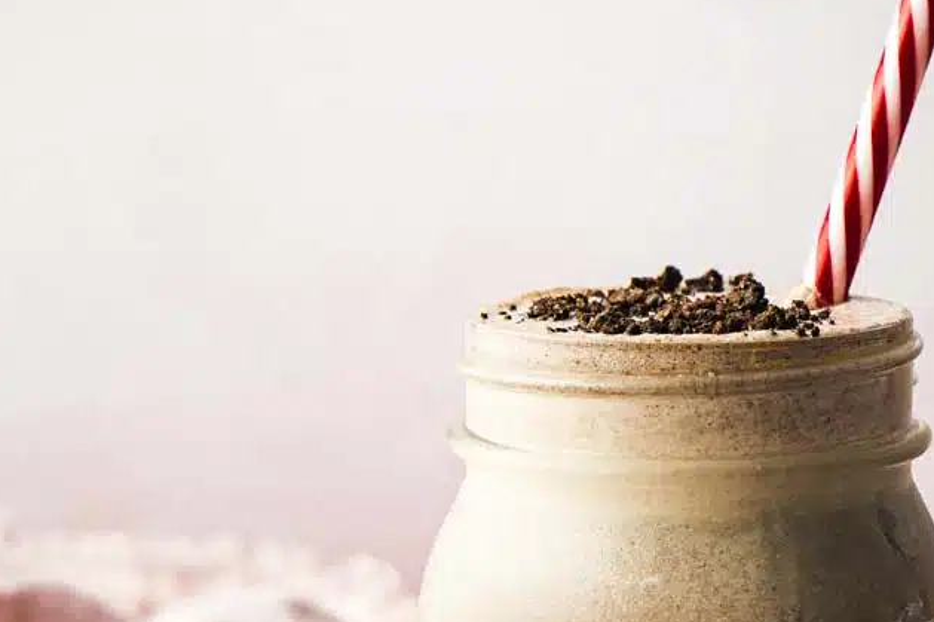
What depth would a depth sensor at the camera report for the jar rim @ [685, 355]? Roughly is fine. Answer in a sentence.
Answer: The jar rim @ [685, 355] has a depth from the camera of 579 mm.
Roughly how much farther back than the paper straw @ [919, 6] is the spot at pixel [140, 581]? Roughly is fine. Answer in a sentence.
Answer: The spot at pixel [140, 581] is farther from the camera than the paper straw @ [919, 6] by 250 mm.
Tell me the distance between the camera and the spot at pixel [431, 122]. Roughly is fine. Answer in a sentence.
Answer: The spot at pixel [431, 122] is at a depth of 919 mm.
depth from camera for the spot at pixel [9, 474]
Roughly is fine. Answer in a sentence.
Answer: The camera is separated from the spot at pixel [9, 474] by 951 mm.
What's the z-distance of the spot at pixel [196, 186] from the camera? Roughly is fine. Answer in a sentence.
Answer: Along the camera's viewing axis, the spot at pixel [196, 186] is 931 mm out.
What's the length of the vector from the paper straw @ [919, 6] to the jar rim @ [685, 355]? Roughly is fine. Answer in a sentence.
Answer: The distance separating the paper straw @ [919, 6] and the jar rim @ [685, 355] is roughly 69 mm.
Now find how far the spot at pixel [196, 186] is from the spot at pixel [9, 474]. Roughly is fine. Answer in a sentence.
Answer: Measured point to point, the spot at pixel [9, 474] and the spot at pixel [196, 186] are 85 mm apart.
